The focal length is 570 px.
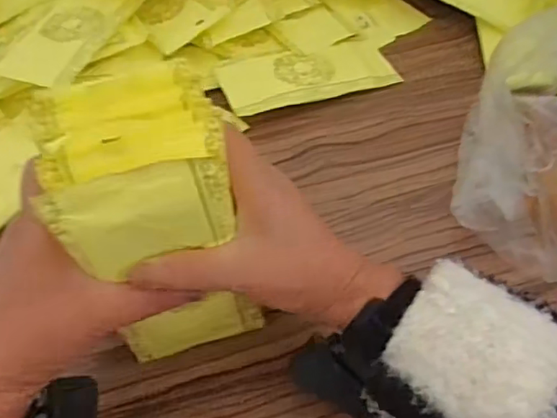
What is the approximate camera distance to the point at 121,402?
1.208 ft

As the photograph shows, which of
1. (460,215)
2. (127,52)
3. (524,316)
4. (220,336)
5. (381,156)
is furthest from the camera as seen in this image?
(127,52)

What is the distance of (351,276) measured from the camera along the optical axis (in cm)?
31.3

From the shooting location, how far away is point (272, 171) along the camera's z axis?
33.4 cm

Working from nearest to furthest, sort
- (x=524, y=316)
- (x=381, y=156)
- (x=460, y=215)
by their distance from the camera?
1. (x=524, y=316)
2. (x=460, y=215)
3. (x=381, y=156)

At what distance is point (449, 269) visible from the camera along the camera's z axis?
315mm

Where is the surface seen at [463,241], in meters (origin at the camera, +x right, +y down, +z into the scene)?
(0.142, 0.025, 0.430)

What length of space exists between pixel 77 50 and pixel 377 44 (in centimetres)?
30.2

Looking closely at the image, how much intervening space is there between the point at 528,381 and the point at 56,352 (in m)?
0.24

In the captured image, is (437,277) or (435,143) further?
(435,143)

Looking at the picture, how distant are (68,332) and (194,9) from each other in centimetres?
41.2

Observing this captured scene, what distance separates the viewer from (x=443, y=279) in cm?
30.6

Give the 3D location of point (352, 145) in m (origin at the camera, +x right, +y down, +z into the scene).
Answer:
(0.068, -0.058, 0.515)

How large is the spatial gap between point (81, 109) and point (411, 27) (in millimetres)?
446

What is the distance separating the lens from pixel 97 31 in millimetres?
553

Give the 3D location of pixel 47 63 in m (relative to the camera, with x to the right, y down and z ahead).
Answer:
(-0.215, -0.136, 0.532)

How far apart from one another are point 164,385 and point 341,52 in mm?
374

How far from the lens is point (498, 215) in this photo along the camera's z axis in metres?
0.41

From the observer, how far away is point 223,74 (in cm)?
55.8

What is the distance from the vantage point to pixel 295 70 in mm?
562

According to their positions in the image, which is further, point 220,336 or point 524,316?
point 220,336

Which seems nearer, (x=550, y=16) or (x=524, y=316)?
(x=524, y=316)

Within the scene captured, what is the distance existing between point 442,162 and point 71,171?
1.086ft
